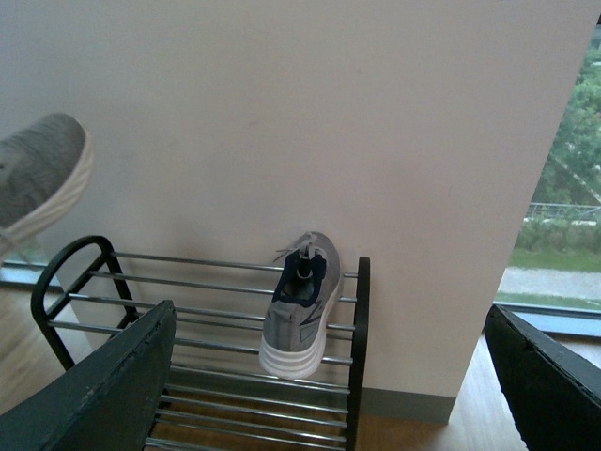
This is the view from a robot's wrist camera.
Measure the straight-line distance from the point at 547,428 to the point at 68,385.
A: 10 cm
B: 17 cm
A
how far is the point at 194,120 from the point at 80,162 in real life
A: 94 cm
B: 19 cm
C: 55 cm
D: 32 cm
B
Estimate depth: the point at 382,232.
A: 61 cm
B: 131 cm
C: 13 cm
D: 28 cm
A
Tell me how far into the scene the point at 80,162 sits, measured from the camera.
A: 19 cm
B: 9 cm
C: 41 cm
C
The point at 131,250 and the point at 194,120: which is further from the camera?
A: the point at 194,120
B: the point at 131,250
B
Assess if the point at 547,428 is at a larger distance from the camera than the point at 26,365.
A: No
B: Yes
A
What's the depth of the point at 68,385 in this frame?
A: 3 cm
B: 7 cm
B
